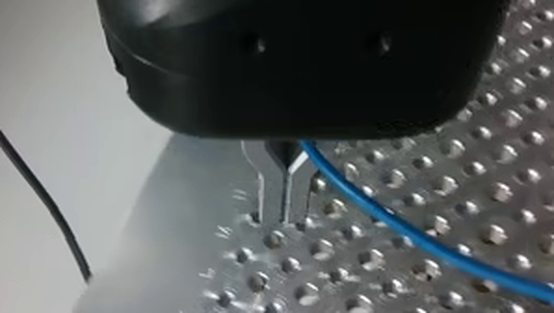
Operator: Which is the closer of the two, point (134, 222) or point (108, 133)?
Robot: point (134, 222)
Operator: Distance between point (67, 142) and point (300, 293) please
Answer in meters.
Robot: 1.20 m
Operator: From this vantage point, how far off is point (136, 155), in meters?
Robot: 1.24 m
